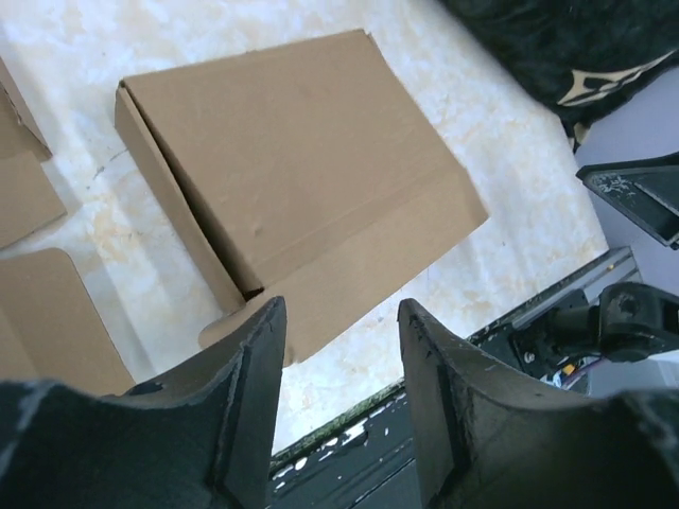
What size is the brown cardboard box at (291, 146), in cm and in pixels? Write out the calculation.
Actual size ≈ 23.8 cm
Edges: (255, 52), (359, 318)
Size in the image = √((359 - 255)² + (318 - 52)²) = 286 px
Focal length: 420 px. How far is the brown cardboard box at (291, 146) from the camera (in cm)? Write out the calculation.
Distance from the camera = focal length · actual size / size in the image = 420 · 23.8 / 286 = 35.0 cm
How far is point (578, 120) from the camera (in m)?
0.744
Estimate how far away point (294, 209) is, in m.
0.312
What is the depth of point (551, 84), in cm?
64.1
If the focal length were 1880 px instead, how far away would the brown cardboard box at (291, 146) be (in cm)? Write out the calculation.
Distance from the camera = focal length · actual size / size in the image = 1880 · 23.8 / 286 = 156.4 cm
